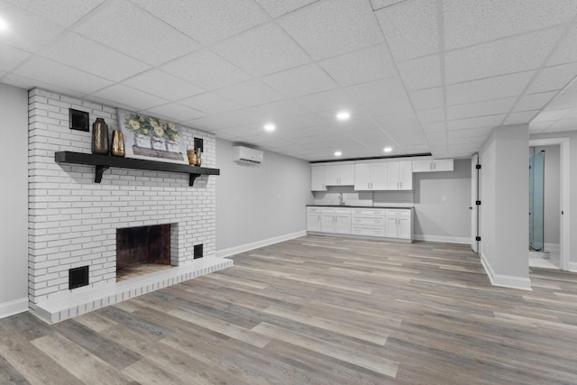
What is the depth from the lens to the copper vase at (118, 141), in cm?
343.8
